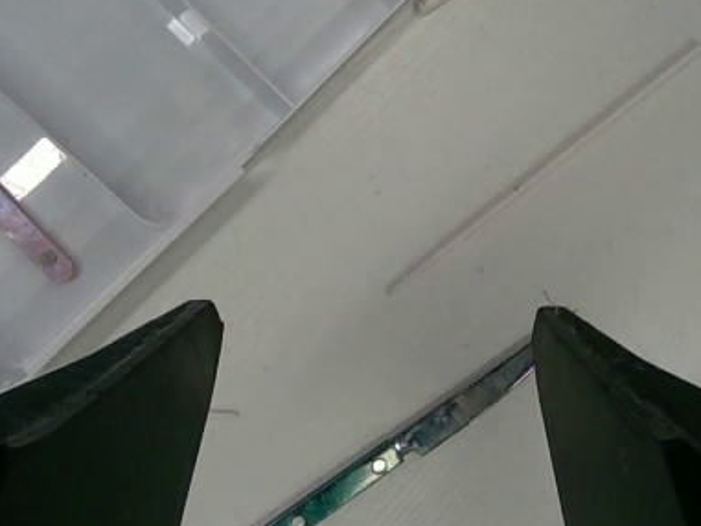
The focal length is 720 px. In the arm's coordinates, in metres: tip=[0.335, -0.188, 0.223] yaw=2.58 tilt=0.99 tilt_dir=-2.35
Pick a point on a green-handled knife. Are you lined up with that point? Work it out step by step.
Green-handled knife: pixel (460, 409)
Going straight down, the gripper lands at: (263, 304)
Gap right in the image ≈ 0.100 m
Gap up in the image ≈ -0.054 m
Image right, in the arm's axes = (cos(yaw), sin(yaw)) = (cos(2.58), sin(2.58)) = (-0.846, 0.533)
Image up, in the arm's axes = (-sin(yaw), cos(yaw)) = (-0.533, -0.846)
Move = gap right × image right + gap up × image up = 0.100 × (-0.846, 0.533) + (-0.054) × (-0.533, -0.846) = (-0.056, 0.099) m
Goal = tip + move = (0.335, -0.188) + (-0.056, 0.099) = (0.279, -0.089) m
Length of the move = √((-0.056)² + 0.099²) = 0.114 m
Lined up (within 0.02 m)? 0.114 ≥ 0.02, so no
